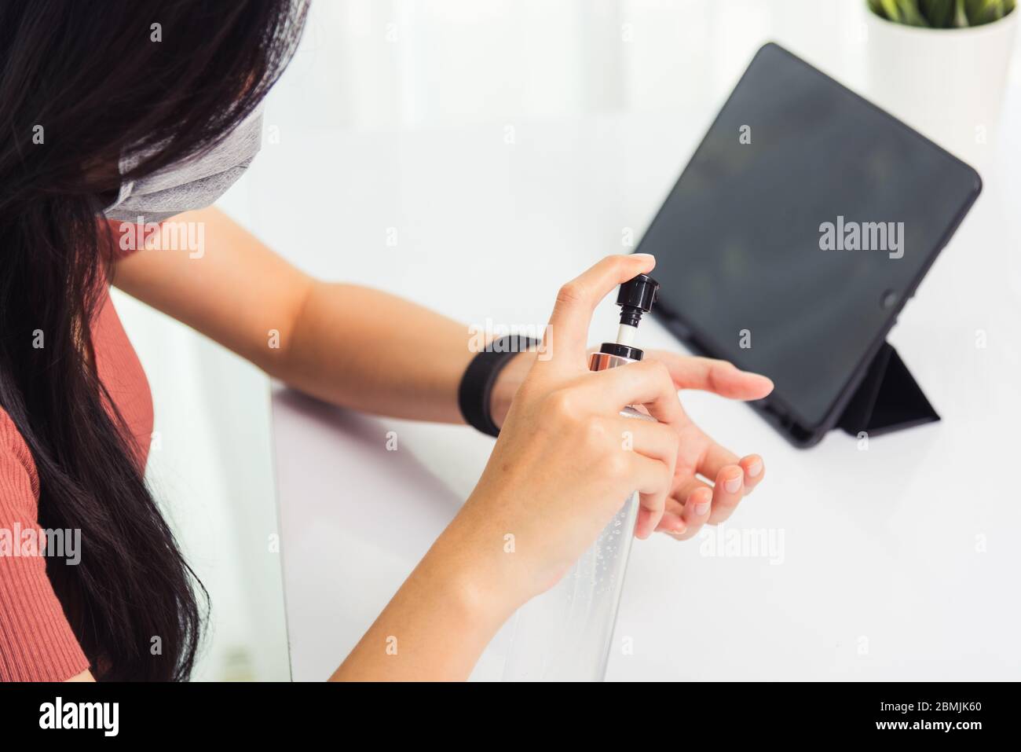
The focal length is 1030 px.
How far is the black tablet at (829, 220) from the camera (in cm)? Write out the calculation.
Edge pixels: (644, 232), (938, 417)
Physical size ≈ 26.1 cm
Size in the image = √((938 − 644)² + (417 − 232)²) = 347 px
Depth = focal length × physical size ÷ size in the image = 1030 × 26.1 ÷ 347 = 77.5 cm
